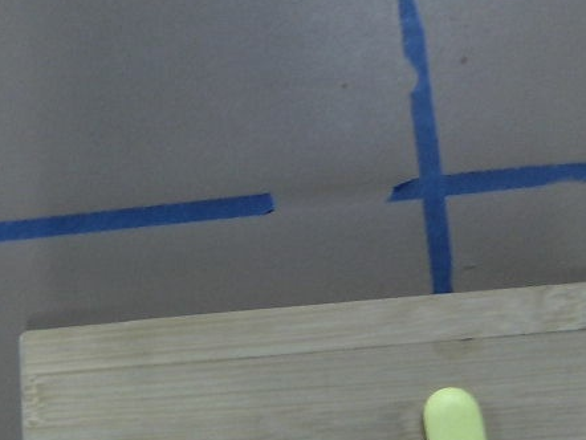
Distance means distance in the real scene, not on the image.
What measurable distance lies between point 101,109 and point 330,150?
0.113 meters

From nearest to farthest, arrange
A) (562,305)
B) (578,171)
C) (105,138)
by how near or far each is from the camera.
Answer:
(562,305) < (578,171) < (105,138)

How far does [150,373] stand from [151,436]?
0.088 ft

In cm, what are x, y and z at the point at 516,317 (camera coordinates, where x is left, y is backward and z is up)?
(-9.1, -25.2, -4.0)

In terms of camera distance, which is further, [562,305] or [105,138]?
[105,138]

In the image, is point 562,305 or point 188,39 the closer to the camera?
point 562,305

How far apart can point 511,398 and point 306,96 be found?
6.25 inches

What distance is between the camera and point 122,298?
0.282 metres

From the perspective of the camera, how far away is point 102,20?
304mm

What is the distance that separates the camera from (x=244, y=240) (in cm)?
28.1

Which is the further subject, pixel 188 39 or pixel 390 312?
pixel 188 39

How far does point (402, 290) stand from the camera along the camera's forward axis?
0.892 feet

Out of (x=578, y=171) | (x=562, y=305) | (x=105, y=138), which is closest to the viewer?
(x=562, y=305)

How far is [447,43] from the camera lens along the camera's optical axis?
0.944ft

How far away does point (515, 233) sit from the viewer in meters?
0.272

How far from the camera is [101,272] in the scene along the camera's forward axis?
28.5 centimetres

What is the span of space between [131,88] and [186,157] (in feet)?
0.146

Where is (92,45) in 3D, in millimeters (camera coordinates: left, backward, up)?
(99, -302, 86)

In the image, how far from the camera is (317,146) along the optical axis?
28.5 centimetres

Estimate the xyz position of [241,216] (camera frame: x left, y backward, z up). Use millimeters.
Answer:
(24, -283, 1)

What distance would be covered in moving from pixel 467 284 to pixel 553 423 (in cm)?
6.5

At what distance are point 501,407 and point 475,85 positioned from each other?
141 mm

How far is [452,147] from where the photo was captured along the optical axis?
0.280m
